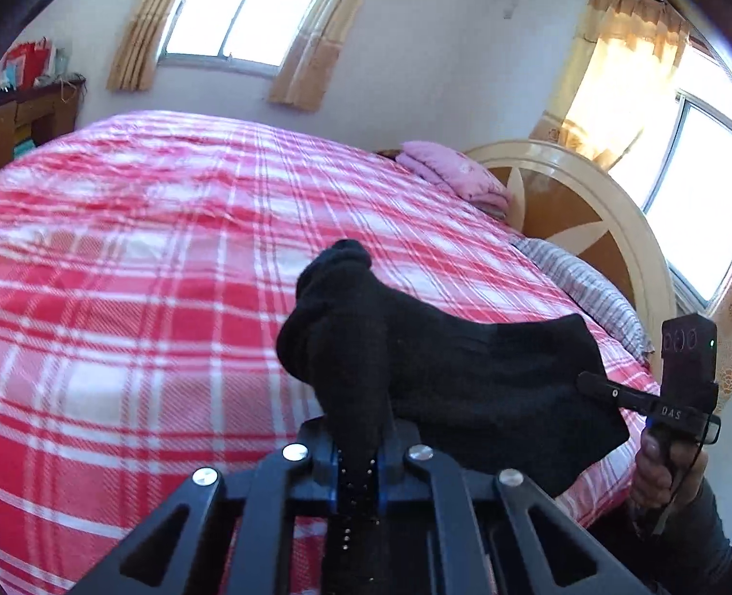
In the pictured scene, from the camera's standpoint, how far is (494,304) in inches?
17.53

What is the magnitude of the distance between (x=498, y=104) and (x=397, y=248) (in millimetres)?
1857

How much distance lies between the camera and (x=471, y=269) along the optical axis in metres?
0.541

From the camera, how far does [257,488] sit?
0.198ft

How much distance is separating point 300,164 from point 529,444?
2.375 ft

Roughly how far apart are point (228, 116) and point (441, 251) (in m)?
2.043

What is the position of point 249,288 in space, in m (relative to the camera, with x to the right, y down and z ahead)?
(-0.103, -0.009, 0.248)

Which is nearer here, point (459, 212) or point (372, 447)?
point (372, 447)

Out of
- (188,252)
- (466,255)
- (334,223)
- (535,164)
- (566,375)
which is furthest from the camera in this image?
(535,164)

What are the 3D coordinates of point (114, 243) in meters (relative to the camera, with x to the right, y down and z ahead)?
(-0.244, -0.059, 0.207)

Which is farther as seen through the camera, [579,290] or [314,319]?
[579,290]

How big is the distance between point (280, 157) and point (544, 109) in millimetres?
1557

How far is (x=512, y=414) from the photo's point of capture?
0.540 feet

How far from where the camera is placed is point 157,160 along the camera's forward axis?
40.8 cm

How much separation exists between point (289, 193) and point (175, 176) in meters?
0.201

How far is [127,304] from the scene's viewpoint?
0.552 ft

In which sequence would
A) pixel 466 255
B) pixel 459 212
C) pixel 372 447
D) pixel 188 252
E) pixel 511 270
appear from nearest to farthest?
pixel 372 447 < pixel 188 252 < pixel 466 255 < pixel 511 270 < pixel 459 212

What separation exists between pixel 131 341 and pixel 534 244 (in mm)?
1126

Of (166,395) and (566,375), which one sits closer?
(166,395)

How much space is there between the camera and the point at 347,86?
1.822 m

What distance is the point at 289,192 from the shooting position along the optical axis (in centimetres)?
47.9

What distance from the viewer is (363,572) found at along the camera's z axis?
0.220 feet

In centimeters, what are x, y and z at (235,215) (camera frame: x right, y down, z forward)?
(-16.4, -10.7, 34.1)
